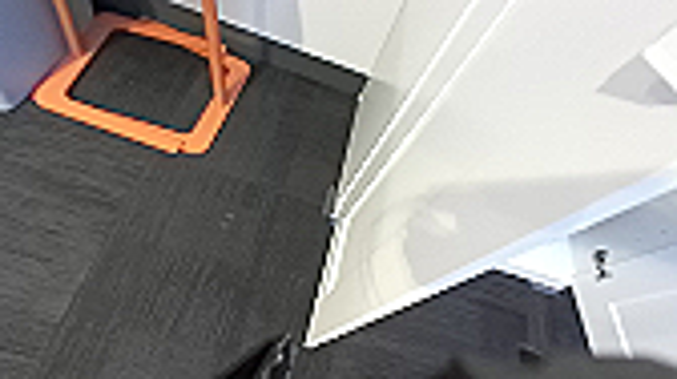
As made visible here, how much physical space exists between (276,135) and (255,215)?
0.283 meters

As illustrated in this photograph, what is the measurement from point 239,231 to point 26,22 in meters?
0.715

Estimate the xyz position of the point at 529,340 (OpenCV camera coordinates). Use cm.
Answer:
(59.5, 42.8, 109.0)

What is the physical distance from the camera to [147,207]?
36.73 inches

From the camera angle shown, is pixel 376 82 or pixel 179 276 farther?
pixel 376 82

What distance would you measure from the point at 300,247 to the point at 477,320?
0.573 metres

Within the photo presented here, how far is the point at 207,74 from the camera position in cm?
114.2

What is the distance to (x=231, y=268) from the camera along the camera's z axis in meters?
0.929

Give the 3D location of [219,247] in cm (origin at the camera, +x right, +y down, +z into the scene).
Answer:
(-29.7, 12.6, 94.2)

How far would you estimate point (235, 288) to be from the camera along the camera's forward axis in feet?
2.986

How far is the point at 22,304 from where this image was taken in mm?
773

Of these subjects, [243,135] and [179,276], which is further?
[243,135]

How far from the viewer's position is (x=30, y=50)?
0.907 metres

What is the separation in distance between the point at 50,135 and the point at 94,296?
1.488 feet

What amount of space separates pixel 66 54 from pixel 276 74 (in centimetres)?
60.3

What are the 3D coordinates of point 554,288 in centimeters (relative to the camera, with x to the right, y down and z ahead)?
(73.0, 29.4, 119.1)

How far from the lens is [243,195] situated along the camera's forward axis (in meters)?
1.020

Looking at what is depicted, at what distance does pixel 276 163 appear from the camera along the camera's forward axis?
1094mm

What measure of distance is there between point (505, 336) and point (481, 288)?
0.498 feet

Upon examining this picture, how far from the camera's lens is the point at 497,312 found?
43.47 inches

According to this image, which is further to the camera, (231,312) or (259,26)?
(259,26)
